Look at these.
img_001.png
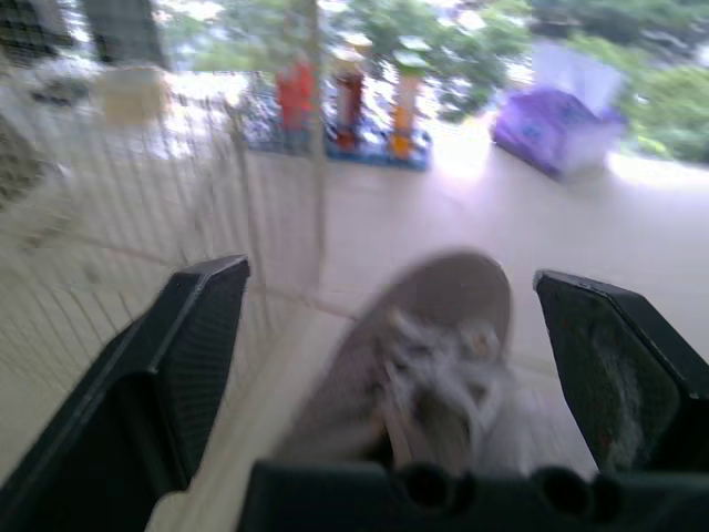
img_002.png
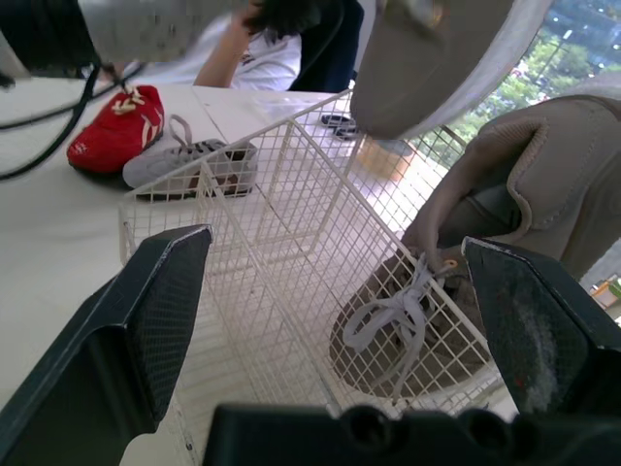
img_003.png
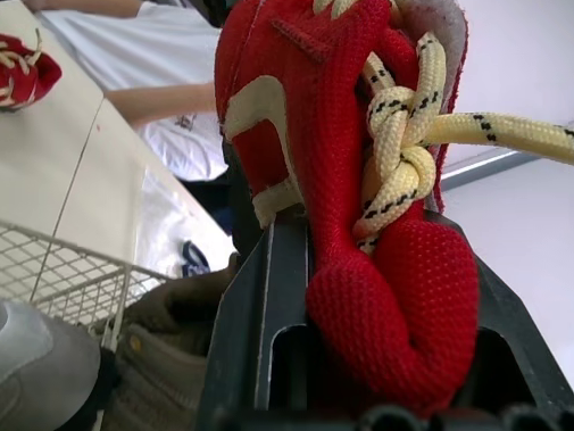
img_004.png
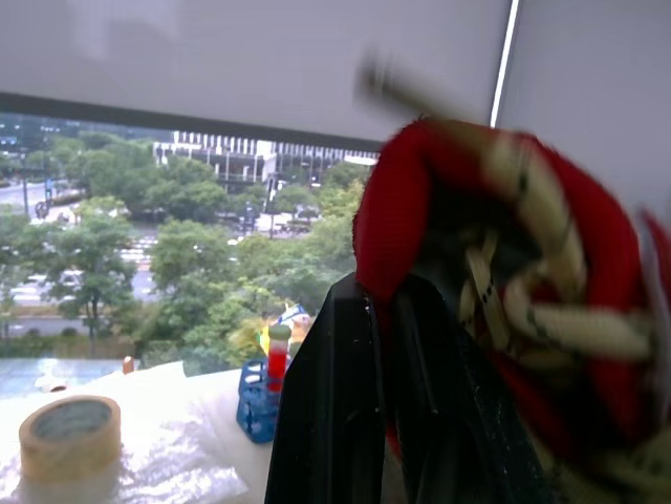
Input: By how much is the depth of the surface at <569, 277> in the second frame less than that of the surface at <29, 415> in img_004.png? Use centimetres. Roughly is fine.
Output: 38 centimetres
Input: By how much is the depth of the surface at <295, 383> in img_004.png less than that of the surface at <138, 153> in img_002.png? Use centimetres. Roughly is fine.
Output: 42 centimetres
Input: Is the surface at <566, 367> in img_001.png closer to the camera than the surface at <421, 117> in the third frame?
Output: no
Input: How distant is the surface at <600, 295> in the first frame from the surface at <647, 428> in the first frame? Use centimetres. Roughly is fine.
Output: 2 centimetres
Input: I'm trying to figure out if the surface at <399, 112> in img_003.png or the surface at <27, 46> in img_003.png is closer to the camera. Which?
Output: the surface at <399, 112> in img_003.png
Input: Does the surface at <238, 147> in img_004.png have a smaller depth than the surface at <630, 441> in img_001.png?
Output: no
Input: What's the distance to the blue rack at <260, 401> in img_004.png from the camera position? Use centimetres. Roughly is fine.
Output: 53 centimetres
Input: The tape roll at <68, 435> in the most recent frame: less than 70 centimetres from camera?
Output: yes
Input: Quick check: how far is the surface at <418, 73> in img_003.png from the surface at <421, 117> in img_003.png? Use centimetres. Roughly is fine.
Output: 1 centimetre
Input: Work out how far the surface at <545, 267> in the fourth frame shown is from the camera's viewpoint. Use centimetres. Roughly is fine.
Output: 7 centimetres
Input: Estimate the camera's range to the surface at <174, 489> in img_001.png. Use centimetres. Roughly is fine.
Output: 7 centimetres
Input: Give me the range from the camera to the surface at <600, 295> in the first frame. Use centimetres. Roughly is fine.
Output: 8 centimetres
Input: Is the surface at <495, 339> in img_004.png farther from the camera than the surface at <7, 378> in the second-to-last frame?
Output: no
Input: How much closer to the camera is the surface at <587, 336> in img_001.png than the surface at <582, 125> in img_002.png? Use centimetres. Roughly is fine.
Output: 6 centimetres
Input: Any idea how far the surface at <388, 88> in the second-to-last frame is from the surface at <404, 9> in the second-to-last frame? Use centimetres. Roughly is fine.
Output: 2 centimetres
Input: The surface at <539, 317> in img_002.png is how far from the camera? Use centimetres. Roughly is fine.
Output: 7 centimetres
